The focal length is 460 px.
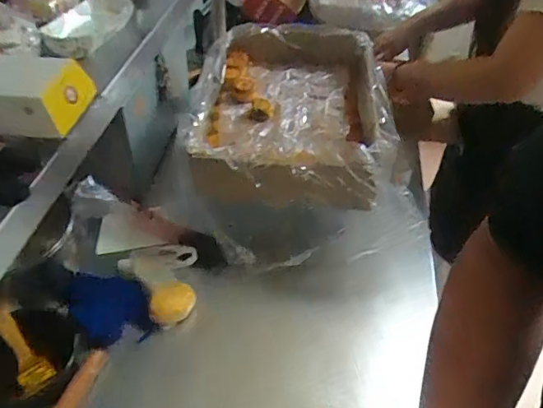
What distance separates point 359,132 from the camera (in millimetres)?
809

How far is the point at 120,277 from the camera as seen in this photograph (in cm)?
74.6

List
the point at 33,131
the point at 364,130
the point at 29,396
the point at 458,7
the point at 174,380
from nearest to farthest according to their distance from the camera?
the point at 33,131
the point at 29,396
the point at 364,130
the point at 174,380
the point at 458,7

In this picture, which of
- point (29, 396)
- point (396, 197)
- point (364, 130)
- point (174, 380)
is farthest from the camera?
point (174, 380)

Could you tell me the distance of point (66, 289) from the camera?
2.357 feet

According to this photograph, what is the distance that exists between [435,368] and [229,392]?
0.62 meters

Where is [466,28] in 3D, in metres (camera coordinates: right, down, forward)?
(0.499, -0.448, 1.185)

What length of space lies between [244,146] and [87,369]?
416 mm

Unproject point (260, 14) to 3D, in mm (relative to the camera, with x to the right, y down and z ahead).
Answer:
(-32, -539, 1319)

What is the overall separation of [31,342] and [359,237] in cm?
48.7

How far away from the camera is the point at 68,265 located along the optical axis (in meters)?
0.74

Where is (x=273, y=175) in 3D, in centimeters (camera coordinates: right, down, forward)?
(0.3, -4.3, 70.4)

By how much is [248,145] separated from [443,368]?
1.587 ft

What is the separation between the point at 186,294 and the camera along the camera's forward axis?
2.385ft

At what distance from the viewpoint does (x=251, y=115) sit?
859mm

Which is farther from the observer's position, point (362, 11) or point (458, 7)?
point (362, 11)

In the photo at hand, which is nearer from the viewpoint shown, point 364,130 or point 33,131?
point 33,131

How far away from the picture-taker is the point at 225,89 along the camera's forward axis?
2.870 ft

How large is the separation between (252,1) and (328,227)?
2.848 ft

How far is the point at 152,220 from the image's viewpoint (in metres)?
0.80

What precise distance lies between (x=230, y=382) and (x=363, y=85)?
66.1 cm

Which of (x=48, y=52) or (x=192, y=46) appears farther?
(x=192, y=46)

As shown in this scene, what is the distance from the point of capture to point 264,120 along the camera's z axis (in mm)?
854
